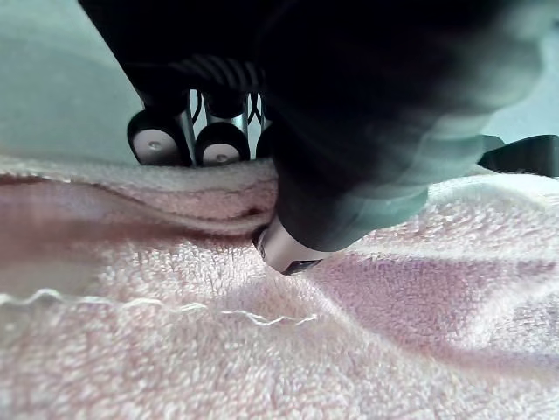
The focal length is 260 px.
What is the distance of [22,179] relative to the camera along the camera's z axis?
122mm

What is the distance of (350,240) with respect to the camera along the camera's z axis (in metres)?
0.087

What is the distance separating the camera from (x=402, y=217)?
79mm

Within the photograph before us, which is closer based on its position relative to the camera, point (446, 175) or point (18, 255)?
point (446, 175)

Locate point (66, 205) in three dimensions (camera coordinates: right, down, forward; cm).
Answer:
(-10.4, -0.7, 12.4)

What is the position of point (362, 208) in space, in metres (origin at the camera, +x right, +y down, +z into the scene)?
(0.021, -0.003, 0.071)

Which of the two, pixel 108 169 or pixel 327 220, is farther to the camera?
pixel 108 169

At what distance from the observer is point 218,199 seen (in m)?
0.114

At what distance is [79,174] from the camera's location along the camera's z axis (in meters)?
0.122

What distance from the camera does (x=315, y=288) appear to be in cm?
11.7

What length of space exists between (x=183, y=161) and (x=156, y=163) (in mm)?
11

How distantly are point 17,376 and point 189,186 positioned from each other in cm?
9.5

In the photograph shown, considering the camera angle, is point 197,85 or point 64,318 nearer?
point 197,85

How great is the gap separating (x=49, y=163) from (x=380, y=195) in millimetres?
149

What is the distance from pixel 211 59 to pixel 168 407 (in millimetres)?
127

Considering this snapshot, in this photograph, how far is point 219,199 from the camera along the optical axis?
0.114m

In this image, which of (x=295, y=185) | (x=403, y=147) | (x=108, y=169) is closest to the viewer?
(x=403, y=147)

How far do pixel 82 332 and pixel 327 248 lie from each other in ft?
0.349

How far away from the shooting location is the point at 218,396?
4.34 inches

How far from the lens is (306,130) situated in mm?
60

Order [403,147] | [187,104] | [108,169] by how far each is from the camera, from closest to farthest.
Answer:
[403,147] → [187,104] → [108,169]

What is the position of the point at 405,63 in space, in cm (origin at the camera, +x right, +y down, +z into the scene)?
(1.9, -2.5, 4.1)
